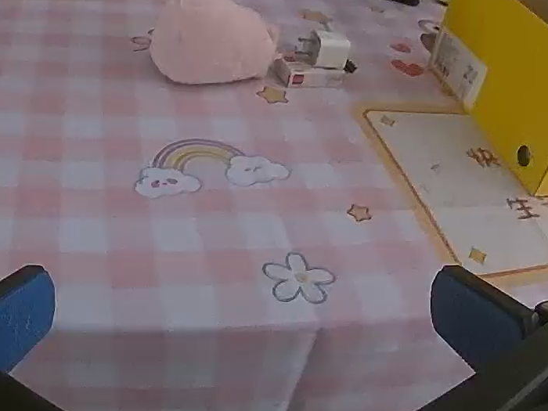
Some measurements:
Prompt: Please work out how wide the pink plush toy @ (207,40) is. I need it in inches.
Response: 3.7

